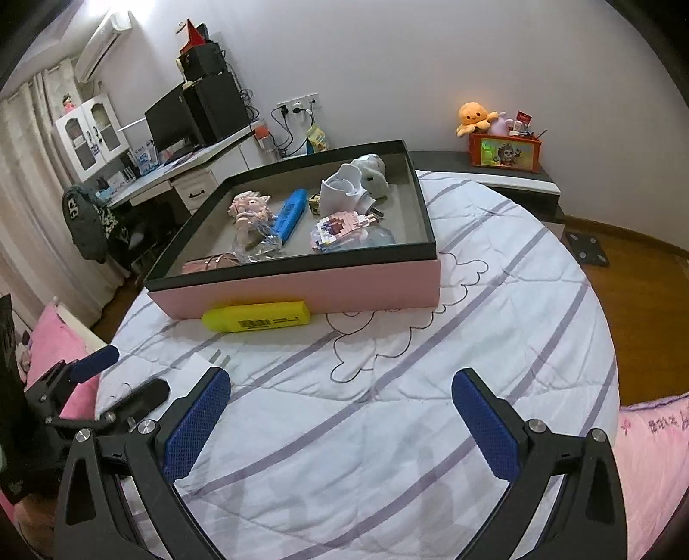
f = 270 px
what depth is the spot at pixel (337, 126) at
~119.5 centimetres.
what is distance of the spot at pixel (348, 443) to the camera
~14.2 centimetres.
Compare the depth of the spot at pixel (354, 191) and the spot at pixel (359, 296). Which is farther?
The spot at pixel (354, 191).
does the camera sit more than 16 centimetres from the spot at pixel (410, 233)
Yes.
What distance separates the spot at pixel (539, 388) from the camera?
~12.6 centimetres.
